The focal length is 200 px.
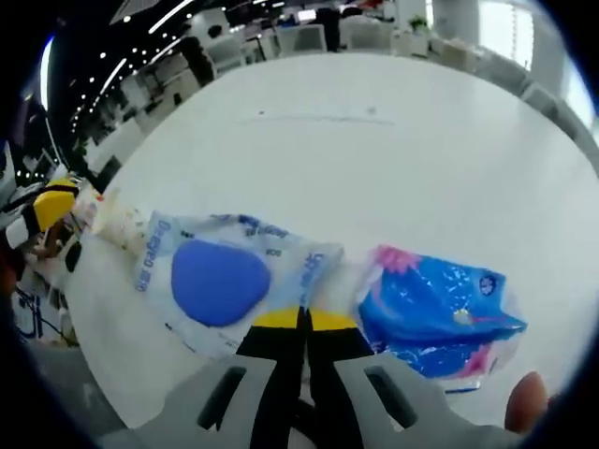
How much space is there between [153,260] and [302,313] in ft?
0.623

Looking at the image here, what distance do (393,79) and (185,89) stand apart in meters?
4.596

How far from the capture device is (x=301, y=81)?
404mm

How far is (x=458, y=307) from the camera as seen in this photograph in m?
0.098

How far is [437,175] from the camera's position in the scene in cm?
18.1

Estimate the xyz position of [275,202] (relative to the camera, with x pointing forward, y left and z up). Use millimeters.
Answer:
(201, 28, 19)

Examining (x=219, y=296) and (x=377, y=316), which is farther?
(x=219, y=296)

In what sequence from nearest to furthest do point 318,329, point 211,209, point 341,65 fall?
point 318,329
point 211,209
point 341,65

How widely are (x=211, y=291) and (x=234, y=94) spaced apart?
54.1cm

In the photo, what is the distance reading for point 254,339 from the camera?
76 millimetres

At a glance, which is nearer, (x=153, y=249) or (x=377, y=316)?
(x=377, y=316)

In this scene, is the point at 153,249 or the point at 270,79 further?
the point at 270,79

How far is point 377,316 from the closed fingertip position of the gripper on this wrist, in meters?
0.040

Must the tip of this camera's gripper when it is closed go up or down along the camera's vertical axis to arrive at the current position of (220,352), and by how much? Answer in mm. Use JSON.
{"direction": "down", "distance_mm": 44}

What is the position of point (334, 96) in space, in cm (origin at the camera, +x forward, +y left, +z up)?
(31.9, -5.9, 23.4)

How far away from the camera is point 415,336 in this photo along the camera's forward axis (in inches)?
3.63

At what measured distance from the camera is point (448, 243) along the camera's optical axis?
14.1 cm

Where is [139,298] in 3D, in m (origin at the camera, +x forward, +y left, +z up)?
(0.159, 0.189, -0.090)

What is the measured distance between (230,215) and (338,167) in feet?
0.410

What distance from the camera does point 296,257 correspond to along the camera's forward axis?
154mm

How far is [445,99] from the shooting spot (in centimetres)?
27.9

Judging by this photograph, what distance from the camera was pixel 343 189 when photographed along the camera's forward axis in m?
0.194

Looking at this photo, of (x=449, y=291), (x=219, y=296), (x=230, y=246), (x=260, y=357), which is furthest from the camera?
(x=230, y=246)

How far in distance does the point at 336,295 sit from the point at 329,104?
1.009 ft

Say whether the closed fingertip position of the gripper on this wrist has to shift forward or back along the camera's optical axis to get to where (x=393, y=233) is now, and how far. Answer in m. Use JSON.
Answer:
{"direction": "forward", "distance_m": 0.031}

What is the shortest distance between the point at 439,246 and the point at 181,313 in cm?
23.5

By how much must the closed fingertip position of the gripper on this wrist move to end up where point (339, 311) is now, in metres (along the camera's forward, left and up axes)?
(0.001, -0.014, -0.008)
